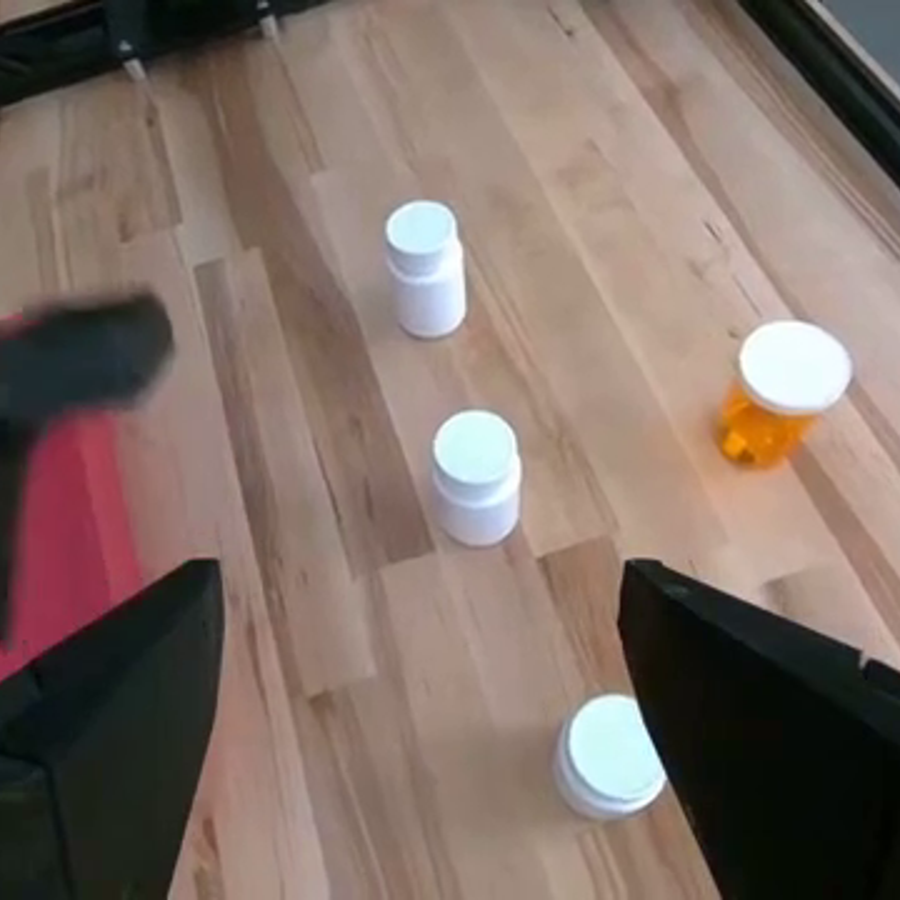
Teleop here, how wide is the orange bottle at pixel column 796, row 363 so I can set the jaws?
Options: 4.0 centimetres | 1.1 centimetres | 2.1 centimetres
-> 4.0 centimetres
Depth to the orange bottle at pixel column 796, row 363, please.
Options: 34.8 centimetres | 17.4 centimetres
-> 34.8 centimetres
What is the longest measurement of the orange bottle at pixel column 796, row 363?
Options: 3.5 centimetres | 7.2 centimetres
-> 7.2 centimetres
